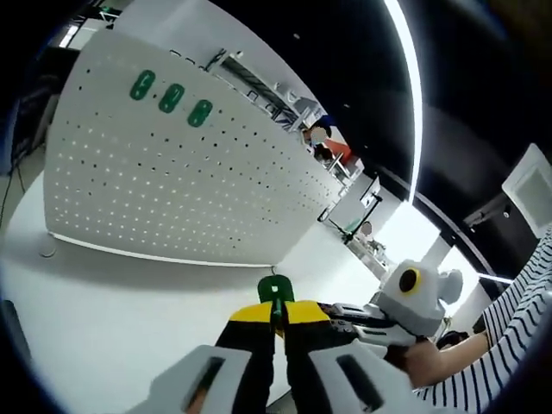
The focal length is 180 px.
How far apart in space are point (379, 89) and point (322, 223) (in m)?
2.198

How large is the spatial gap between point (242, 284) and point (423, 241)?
579.5cm

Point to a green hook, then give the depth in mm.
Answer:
(275, 290), 120 mm

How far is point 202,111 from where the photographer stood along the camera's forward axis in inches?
8.74

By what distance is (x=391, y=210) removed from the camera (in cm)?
489.8

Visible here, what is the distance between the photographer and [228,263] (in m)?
0.494

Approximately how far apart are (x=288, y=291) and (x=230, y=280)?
378 mm

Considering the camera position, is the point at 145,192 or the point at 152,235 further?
the point at 152,235

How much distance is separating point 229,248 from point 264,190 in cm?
18.0

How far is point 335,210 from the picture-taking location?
5178 millimetres

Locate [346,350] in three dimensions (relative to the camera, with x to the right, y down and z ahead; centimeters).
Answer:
(2.5, 4.8, 4.8)

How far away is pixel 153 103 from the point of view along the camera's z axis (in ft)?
0.565

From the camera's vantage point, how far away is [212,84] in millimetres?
202

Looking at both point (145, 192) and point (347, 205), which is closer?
point (145, 192)

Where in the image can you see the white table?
(103, 302)

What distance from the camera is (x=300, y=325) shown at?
7.1 centimetres

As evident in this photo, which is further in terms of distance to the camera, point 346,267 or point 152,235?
point 346,267

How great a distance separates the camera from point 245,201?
1.262 ft

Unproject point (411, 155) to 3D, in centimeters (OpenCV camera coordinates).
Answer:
(279.2, -124.7, 285.2)

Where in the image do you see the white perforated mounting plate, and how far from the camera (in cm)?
(172,181), 26.6 cm
